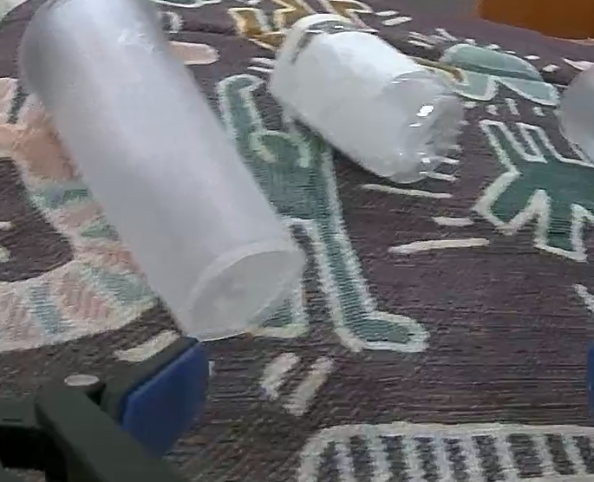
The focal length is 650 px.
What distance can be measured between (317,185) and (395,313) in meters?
0.093

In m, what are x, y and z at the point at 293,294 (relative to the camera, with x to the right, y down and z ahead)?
(-0.002, 0.024, 0.289)

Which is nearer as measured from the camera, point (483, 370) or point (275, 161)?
point (483, 370)

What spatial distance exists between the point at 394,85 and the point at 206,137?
11.3cm

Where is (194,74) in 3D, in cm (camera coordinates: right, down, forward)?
(-7.1, -11.0, 42.1)

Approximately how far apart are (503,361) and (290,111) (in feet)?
0.623

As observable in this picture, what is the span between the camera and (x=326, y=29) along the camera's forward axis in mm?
353

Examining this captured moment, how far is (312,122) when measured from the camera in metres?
0.362

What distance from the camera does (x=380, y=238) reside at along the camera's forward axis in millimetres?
329

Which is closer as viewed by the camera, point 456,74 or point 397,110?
point 397,110

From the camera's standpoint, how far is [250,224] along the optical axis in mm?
242

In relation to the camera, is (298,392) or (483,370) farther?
(483,370)

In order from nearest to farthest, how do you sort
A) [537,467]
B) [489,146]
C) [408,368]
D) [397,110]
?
[537,467] → [408,368] → [397,110] → [489,146]

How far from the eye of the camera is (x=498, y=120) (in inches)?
17.86

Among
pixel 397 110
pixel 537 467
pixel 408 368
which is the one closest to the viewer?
pixel 537 467

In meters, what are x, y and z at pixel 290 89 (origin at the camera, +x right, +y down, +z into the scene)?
(-0.005, -0.087, 0.367)

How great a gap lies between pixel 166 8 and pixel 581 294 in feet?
1.250

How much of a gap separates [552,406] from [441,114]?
16.2 cm

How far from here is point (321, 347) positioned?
0.877 ft

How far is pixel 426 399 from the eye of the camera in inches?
10.08

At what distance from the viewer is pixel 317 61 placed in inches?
13.72

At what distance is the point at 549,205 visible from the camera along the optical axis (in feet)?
1.234

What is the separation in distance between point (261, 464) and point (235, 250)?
0.254ft
